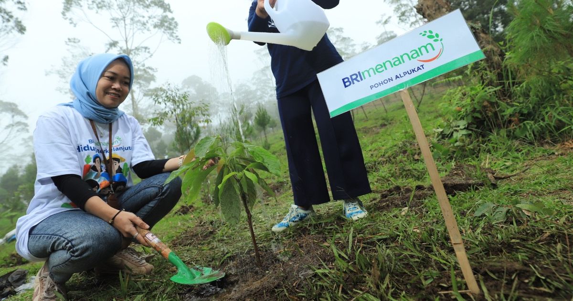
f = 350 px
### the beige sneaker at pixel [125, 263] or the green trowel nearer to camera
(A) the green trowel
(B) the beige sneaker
(A) the green trowel

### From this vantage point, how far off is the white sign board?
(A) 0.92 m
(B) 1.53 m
(A) 0.92 m

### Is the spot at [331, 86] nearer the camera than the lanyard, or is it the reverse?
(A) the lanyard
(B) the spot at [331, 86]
(B) the spot at [331, 86]

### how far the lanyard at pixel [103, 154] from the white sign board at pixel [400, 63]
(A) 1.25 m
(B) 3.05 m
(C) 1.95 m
(A) 1.25 m

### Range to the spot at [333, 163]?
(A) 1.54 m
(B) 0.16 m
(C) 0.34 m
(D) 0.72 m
(A) 1.54 m

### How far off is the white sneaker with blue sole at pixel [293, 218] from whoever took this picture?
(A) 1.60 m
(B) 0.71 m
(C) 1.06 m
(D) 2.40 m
(A) 1.60 m

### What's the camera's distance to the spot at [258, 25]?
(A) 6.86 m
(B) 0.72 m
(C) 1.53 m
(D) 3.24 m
(C) 1.53 m

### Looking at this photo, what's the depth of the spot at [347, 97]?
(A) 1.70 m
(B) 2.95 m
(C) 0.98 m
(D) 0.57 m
(C) 0.98 m

